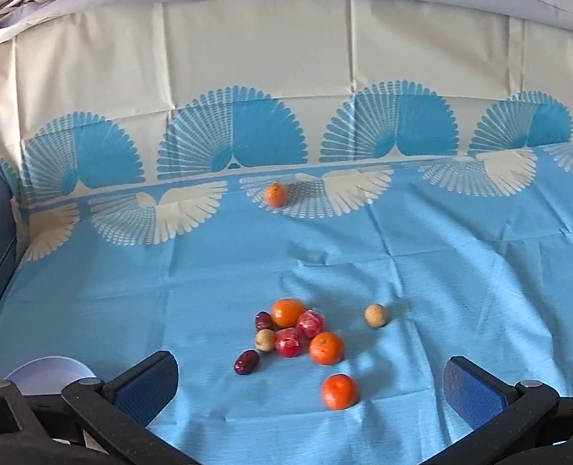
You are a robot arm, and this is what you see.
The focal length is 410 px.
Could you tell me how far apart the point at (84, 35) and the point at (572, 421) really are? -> ~79.8 cm.
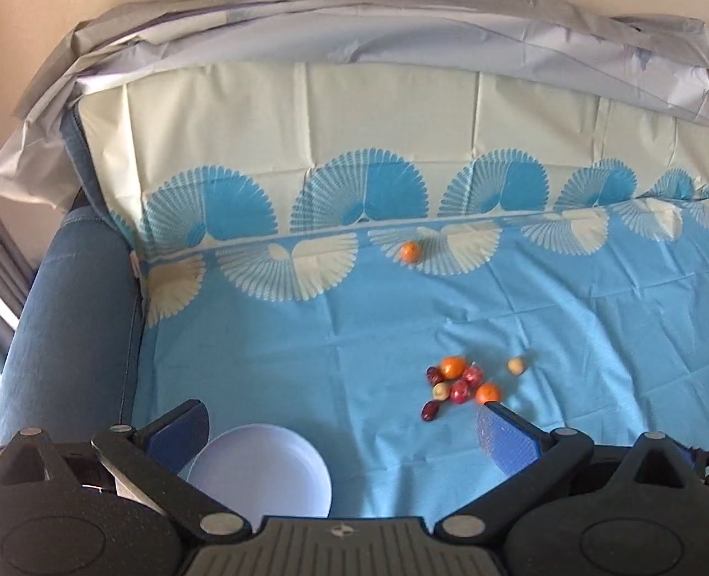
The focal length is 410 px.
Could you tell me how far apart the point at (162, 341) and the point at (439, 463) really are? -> ~49.8 cm.
